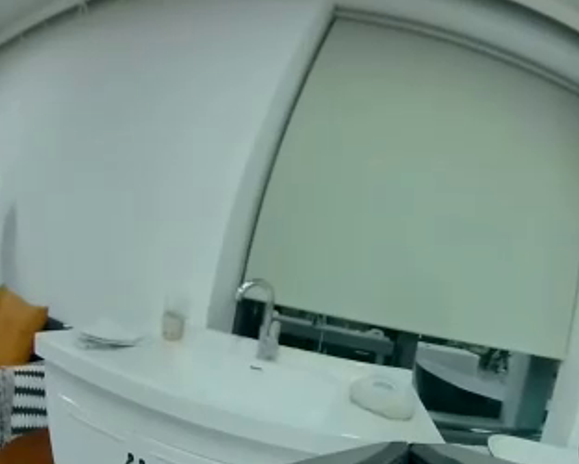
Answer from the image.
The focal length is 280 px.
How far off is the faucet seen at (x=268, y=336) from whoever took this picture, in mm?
About 875 mm from the camera.

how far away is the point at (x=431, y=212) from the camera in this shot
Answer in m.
Estimated at 1.107 m.

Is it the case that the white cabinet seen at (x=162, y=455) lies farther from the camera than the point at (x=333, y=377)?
nope

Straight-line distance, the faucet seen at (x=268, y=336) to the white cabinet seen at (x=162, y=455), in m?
I get 0.448 m.

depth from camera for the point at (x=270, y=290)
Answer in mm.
Roughly 930 mm from the viewpoint.

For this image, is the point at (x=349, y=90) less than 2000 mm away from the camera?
yep

